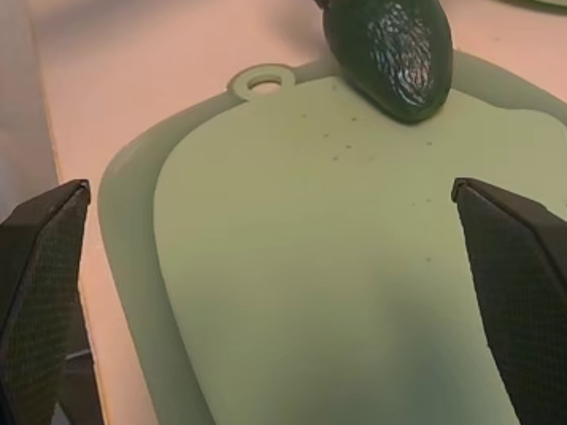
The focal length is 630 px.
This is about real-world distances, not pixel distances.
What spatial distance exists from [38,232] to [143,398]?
5.29 inches

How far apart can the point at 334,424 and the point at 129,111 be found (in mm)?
224

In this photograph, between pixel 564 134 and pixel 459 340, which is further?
pixel 564 134

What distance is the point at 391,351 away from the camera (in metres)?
0.220

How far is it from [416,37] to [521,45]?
86mm

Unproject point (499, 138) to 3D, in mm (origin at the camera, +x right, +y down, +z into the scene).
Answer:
(98, -34, 293)

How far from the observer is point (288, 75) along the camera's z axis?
1.181ft

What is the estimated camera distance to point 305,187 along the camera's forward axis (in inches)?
11.24

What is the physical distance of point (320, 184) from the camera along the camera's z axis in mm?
286

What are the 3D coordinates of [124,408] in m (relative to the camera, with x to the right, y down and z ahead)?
(-0.055, 0.067, 0.216)

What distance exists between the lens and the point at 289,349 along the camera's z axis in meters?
0.224

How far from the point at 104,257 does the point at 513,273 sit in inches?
7.87

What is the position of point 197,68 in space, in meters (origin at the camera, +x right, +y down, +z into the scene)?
(-0.054, -0.090, 0.383)

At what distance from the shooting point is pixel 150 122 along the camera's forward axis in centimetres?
34.5

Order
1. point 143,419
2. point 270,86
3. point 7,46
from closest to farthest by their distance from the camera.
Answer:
point 143,419, point 270,86, point 7,46

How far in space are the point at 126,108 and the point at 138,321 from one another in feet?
0.528

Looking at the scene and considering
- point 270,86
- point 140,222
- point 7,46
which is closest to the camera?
point 140,222

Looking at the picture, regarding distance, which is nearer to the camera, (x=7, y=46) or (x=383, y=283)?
(x=383, y=283)

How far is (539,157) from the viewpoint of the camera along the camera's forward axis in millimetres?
280

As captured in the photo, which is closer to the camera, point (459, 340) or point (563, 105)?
point (459, 340)

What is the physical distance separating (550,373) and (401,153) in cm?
20.8

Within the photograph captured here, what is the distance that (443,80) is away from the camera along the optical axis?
0.303 meters

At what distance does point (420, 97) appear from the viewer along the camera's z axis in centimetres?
30.0
